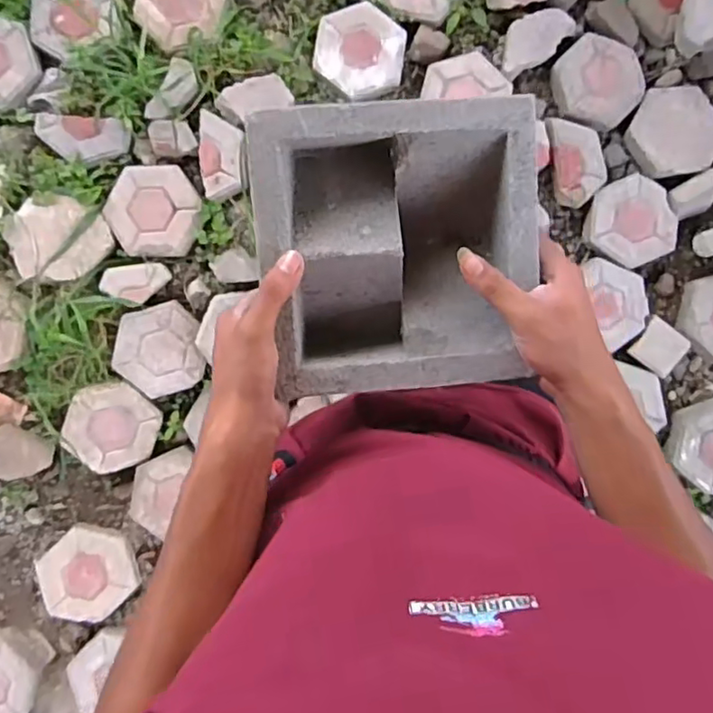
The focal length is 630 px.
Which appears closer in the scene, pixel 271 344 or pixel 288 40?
pixel 271 344

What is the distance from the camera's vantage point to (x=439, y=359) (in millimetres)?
456

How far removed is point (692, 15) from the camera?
132.3 cm

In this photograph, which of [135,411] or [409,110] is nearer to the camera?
[409,110]

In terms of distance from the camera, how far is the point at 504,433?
529mm

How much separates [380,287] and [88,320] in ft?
3.67

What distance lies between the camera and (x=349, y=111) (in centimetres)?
40.9

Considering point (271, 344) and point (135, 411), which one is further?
point (135, 411)

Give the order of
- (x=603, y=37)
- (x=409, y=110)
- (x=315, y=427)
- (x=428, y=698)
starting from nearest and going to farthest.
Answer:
(x=428, y=698) < (x=409, y=110) < (x=315, y=427) < (x=603, y=37)

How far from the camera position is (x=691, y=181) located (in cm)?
139.1

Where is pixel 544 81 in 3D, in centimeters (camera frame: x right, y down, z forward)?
(44.4, -65.0, 141.6)

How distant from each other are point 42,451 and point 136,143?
29.04 inches

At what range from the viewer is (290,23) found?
139.2 centimetres

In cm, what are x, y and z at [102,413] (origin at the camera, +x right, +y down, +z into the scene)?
(-57.2, 12.4, 145.6)

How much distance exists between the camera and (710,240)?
141.9cm

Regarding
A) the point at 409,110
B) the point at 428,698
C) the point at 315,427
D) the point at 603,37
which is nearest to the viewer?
the point at 428,698

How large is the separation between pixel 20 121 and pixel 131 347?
569mm

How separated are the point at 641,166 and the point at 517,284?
117.2 cm

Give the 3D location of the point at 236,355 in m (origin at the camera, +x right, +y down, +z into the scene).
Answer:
(-0.079, -0.002, 0.424)

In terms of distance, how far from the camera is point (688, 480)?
58.66 inches

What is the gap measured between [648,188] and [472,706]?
4.715ft

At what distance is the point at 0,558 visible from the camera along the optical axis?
153.3cm

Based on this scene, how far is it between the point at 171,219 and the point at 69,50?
1.370ft
